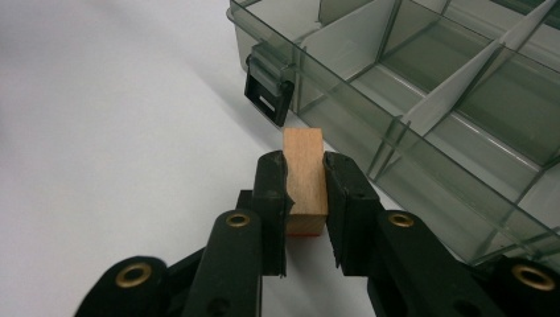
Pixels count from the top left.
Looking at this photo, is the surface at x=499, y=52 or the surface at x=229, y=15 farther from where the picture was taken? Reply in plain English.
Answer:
The surface at x=229, y=15 sits farther back.
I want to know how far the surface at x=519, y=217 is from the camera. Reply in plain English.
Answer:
0.07 m.
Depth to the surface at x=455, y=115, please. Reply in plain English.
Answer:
0.14 m or so.
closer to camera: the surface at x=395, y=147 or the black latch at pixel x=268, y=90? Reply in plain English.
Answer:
The surface at x=395, y=147, it seems.
